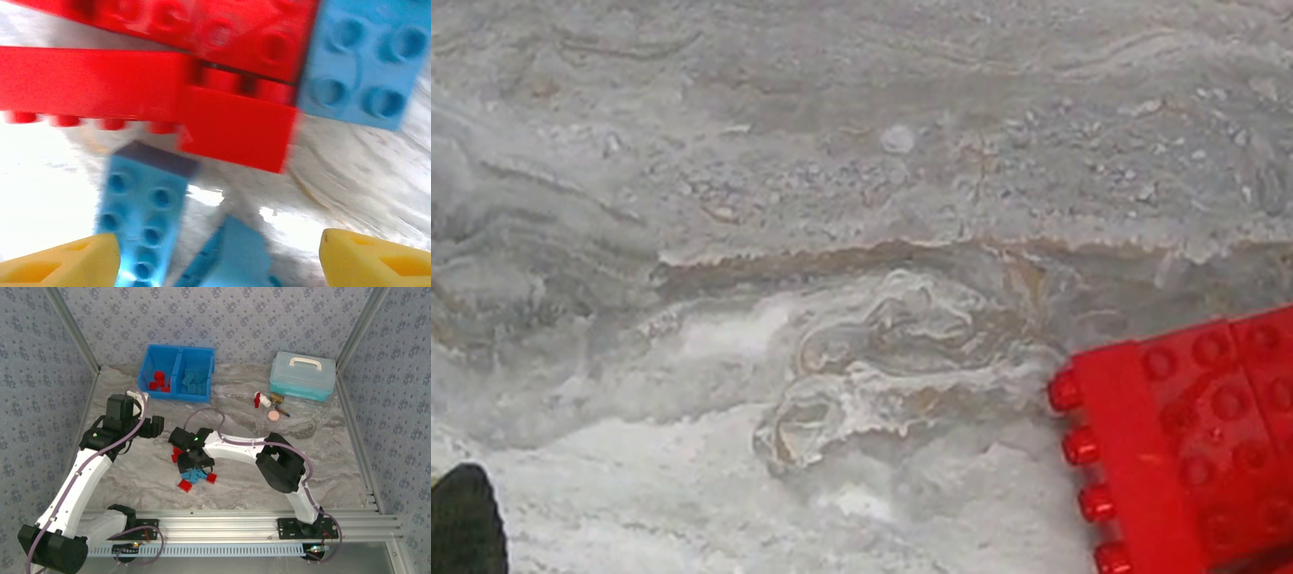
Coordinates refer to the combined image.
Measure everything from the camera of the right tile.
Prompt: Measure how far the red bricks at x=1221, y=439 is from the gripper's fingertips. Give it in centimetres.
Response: approx. 22.4 centimetres

